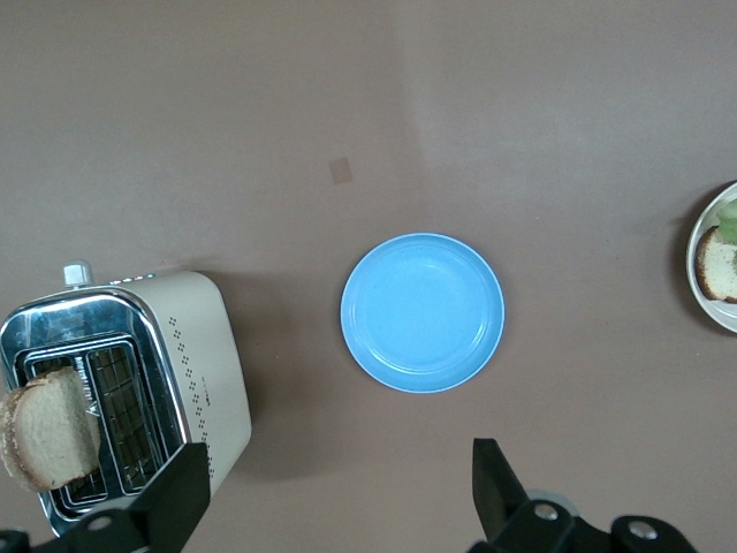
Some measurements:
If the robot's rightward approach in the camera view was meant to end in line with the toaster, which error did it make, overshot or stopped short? overshot
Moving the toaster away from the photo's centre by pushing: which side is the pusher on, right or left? right
